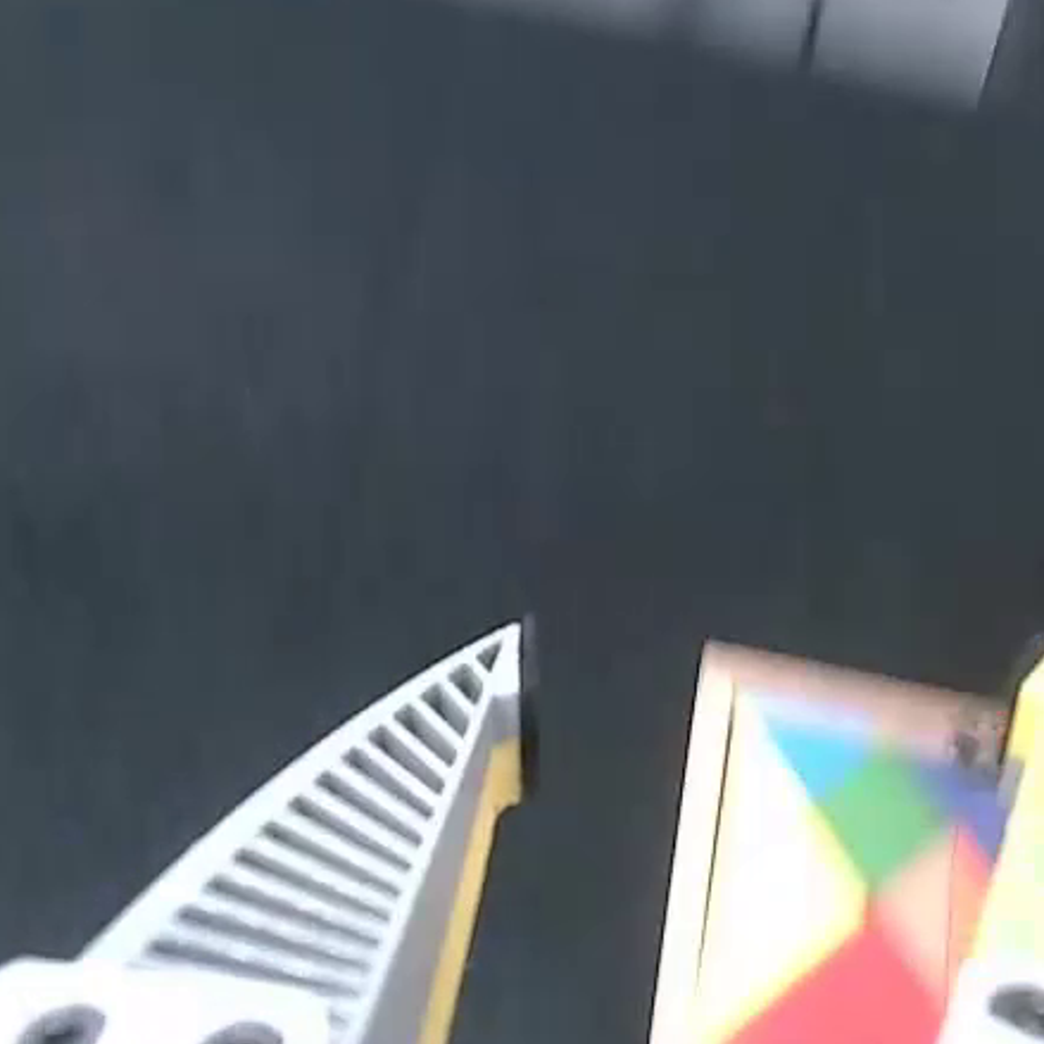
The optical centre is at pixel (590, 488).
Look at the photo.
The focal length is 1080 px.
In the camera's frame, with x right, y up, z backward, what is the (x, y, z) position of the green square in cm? (9.7, -10.8, -35.8)
